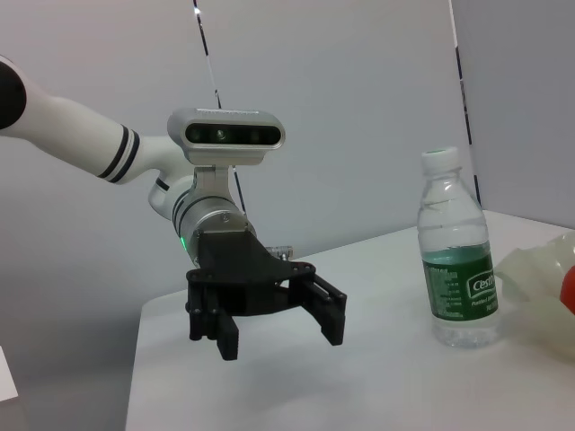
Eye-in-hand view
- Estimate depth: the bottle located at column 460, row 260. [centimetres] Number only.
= 46.8
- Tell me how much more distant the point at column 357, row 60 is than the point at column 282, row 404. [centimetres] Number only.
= 41.8
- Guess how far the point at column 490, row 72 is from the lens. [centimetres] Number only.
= 83.5
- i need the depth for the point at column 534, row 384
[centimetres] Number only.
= 41.7
